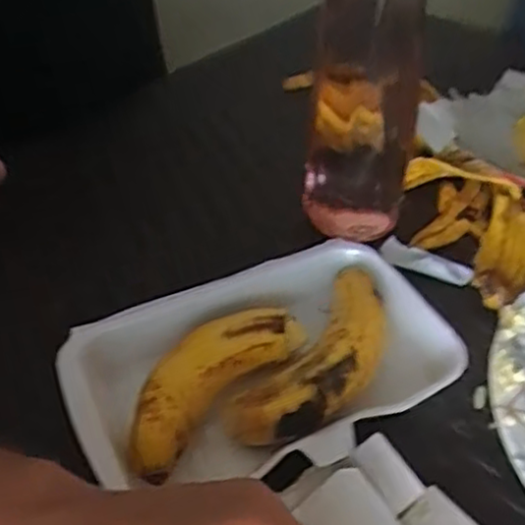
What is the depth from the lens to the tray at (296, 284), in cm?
33.6
